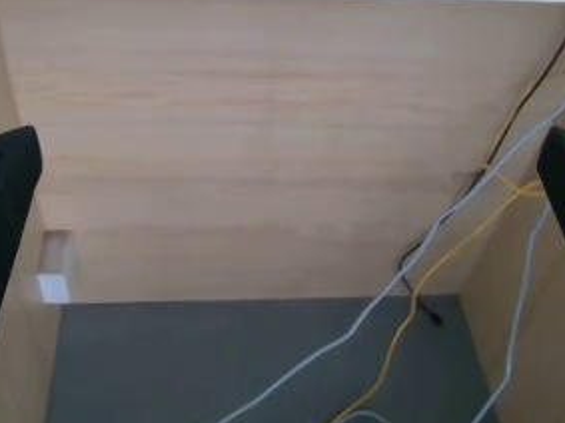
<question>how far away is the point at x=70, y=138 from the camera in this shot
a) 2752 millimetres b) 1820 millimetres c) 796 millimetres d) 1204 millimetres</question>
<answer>c</answer>
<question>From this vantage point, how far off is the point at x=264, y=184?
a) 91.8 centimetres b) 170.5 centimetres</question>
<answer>a</answer>
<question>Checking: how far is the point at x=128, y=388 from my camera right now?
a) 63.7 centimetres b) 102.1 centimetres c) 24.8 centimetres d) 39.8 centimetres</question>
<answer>b</answer>
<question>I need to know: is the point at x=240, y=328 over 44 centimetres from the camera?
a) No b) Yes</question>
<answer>b</answer>
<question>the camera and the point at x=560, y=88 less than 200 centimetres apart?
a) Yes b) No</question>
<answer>a</answer>
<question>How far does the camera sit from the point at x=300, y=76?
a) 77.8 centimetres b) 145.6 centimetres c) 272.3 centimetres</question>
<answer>a</answer>
